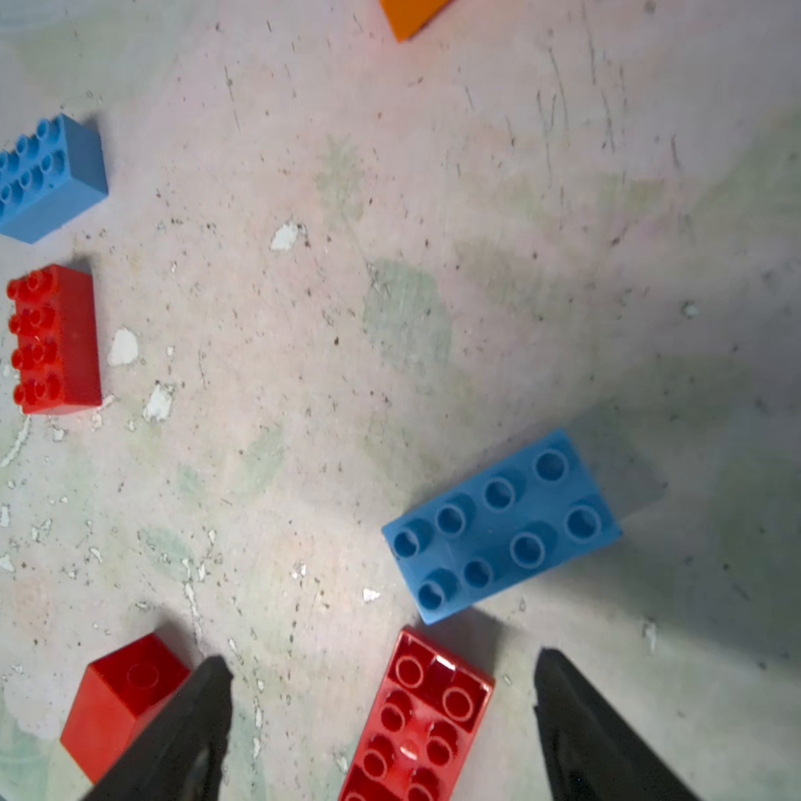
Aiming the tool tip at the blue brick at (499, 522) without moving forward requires 3.7cm to the right and 0.2cm up.
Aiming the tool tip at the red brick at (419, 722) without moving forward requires 1.4cm to the right and 5.5cm down.
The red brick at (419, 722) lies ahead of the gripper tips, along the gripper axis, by 2.4cm.
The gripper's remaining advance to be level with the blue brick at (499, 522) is 4.4cm.
